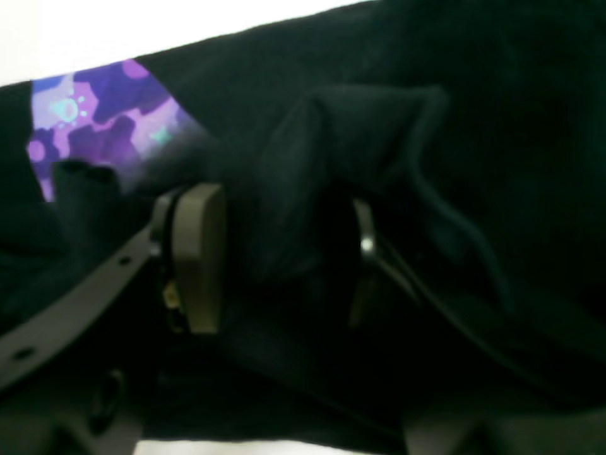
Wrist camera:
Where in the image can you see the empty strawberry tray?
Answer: empty strawberry tray not found
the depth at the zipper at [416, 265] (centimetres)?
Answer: zipper not found
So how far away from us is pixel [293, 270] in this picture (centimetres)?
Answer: roughly 10.5 cm
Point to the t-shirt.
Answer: [499, 126]
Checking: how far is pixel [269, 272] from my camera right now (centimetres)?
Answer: roughly 10.4 cm
